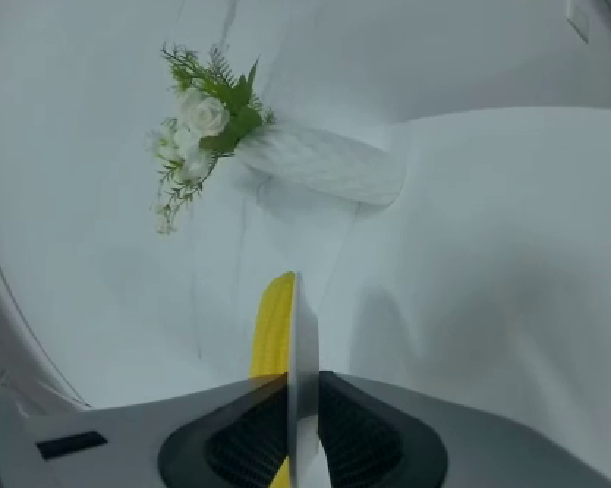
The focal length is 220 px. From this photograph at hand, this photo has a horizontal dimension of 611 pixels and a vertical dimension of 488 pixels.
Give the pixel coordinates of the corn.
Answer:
[273,324]

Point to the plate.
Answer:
(304, 346)

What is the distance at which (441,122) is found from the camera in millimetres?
205

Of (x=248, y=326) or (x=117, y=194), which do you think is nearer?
(x=117, y=194)

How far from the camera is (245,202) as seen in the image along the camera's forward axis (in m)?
0.427

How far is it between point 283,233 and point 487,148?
370 mm

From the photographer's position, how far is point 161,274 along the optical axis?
1.669ft

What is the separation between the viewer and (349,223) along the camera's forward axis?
43.9 centimetres

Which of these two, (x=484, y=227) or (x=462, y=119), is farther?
(x=462, y=119)

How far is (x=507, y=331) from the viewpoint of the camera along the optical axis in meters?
0.088

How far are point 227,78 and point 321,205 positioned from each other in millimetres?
265

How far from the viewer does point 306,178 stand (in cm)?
26.3

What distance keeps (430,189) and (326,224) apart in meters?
0.252

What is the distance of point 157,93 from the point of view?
33.6cm

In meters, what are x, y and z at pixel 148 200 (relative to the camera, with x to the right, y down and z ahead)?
(-0.341, -0.102, 0.426)

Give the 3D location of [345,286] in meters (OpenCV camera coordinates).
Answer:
(0.070, 0.074, 0.380)

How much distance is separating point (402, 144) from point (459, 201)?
0.572 ft

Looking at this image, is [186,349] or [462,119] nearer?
[462,119]

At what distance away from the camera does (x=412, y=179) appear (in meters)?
0.245
